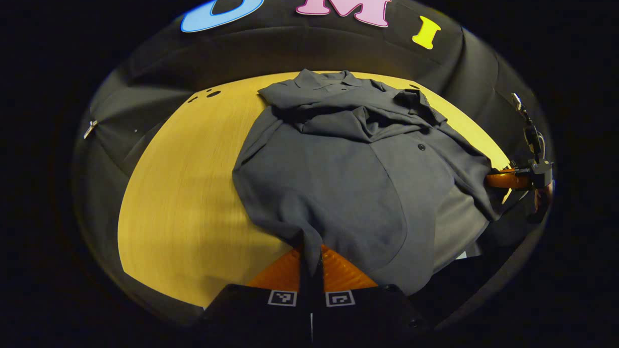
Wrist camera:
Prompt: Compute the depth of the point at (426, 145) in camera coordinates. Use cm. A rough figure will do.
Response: The depth is 22 centimetres.

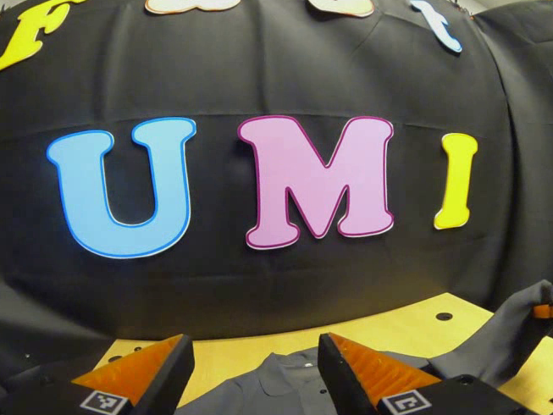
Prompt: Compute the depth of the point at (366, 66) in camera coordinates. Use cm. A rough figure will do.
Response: The depth is 56 centimetres.

